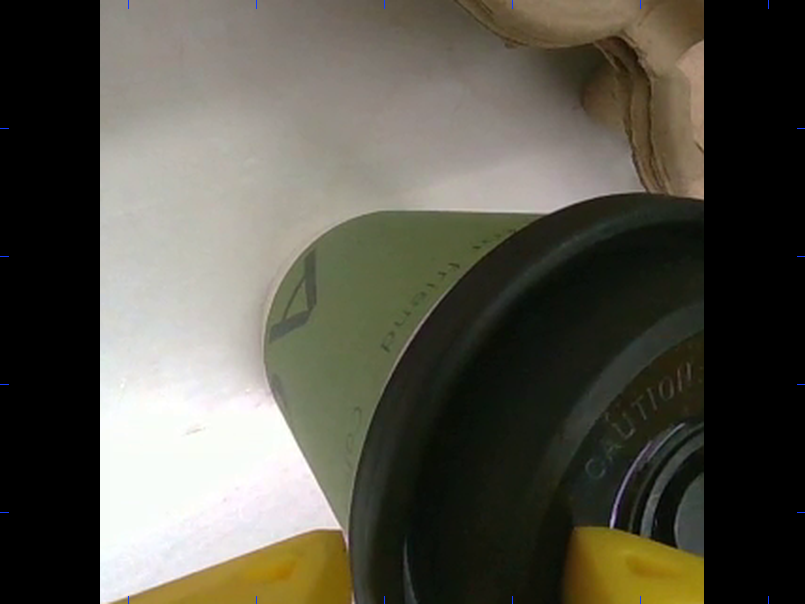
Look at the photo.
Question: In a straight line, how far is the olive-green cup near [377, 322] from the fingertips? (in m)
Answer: 0.044 metres.

